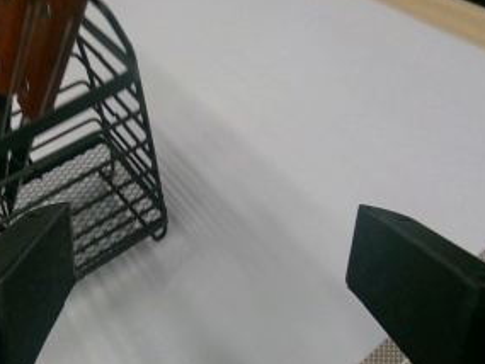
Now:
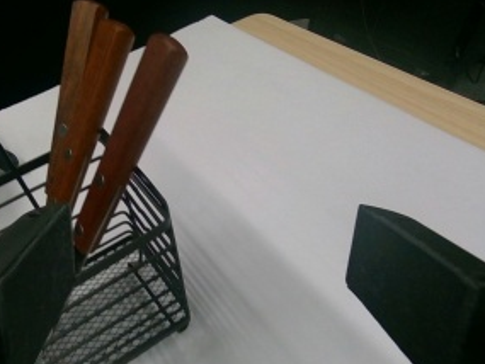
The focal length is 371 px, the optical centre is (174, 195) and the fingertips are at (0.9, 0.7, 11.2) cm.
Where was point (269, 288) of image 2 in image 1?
[256, 195]
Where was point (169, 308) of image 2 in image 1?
[144, 214]
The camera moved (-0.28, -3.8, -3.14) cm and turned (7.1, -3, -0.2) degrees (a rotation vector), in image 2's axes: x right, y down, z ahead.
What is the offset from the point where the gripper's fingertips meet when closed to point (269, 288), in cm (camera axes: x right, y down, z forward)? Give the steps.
Match in image 1: (256, 195)
Lens distortion: small
With the camera's turn undone = (256, 195) rotated by (-7.1, 3, 0.2) degrees = (277, 242)
Parallax in y = 242 - 288 = -46 px
Pixels from centre = 242 - 195 = 47 px
Depth = (focal length * move down - pixels from centre * move ahead) / parallax = (371 * (-3.8) - 47 * (-3.14)) / (-46) = (-1409.8 - (-147.58)) / (-46) = -1262.22 / (-46) = 27.4 cm
Right of the camera = (x - centre x) * depth / focal length = (269 - 174) * 27.4 / 371 = 7.0 cm
Down from the camera = (y - centre y) * depth / focal length = (288 - 195) * 27.4 / 371 = 6.9 cm
From the fingertips = (right, down, depth) - fingertips = (7.0, 6.9, 27.4) - (0.9, 0.7, 11.2) = (6.1, 6.2, 16.2) cm
Would the fingertips close on that exact spot? no
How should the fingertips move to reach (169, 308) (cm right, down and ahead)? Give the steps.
Match in image 1: (144, 214)
Lens distortion: small
With the camera's turn undone = (144, 214) rotated by (-7.1, 3, 0.2) degrees = (163, 260)
Parallax in y = 260 - 308 = -48 px
Pixels from centre = 260 - 195 = 65 px
Depth = (focal length * move down - pixels from centre * move ahead) / parallax = (371 * (-3.8) - 65 * (-3.14)) / (-48) = (-1409.8 - (-204.1)) / (-48) = -1205.7 / (-48) = 25.1 cm
Right of the camera = (x - centre x) * depth / focal length = (169 - 174) * 25.1 / 371 = -0.3 cm
Down from the camera = (y - centre y) * depth / focal length = (308 - 195) * 25.1 / 371 = 7.6 cm
From the fingertips = (right, down, depth) - fingertips = (-0.3, 7.6, 25.1) - (0.9, 0.7, 11.2) = (-1.2, 6.9, 13.9) cm
Would the fingertips close on that exact spot? no
